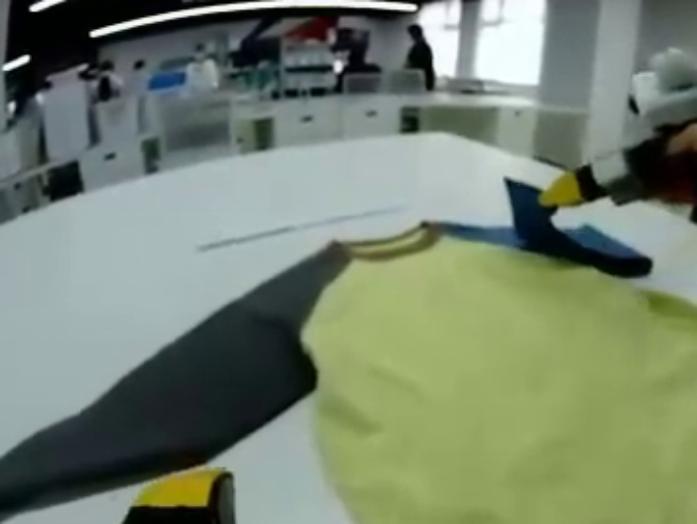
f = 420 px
> The spot at (623,93) or the grey sleeve at pixel (154,409), farther from camera? Reply in plain English. If it isn't there, say N/A.
Looks like the spot at (623,93).
> Kindly provide the distance between the collar at pixel (393,248) and the spot at (224,167). Answer in inches. Reply in plain English. If it isn't there, say N/A.
approx 24.7 inches
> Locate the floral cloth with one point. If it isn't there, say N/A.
N/A
> In this picture, how far from the camera is the garment at pixel (517,409) in inches? Reply in plain English. If it isn't there, say N/A.
9.1 inches from the camera.
